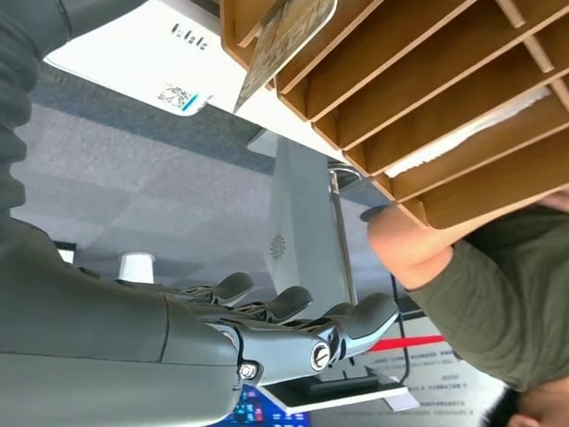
the spot at <331, 132> vs the spot at <492, 79> depth delta	1.4 in
real distance the spot at <215, 34> to the spot at <514, 27>	6.2 in
shallower of the spot at <215, 34> and the spot at <233, 44>	the spot at <233, 44>
distance camera to the spot at <559, 122>	7.6 in
distance the spot at <233, 44> to the spot at <523, 23>	4.9 in
the spot at <523, 23> distance to camera	6.4 in
the spot at <514, 27> camera distance	6.6 in
